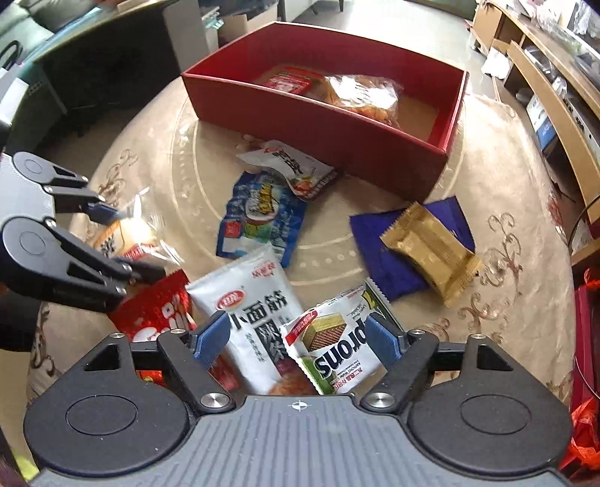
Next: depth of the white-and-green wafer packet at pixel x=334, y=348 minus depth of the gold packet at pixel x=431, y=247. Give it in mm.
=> -27 millimetres
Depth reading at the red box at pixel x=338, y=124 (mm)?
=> 203 millimetres
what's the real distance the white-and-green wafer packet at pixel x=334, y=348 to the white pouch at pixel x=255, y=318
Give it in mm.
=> 55 millimetres
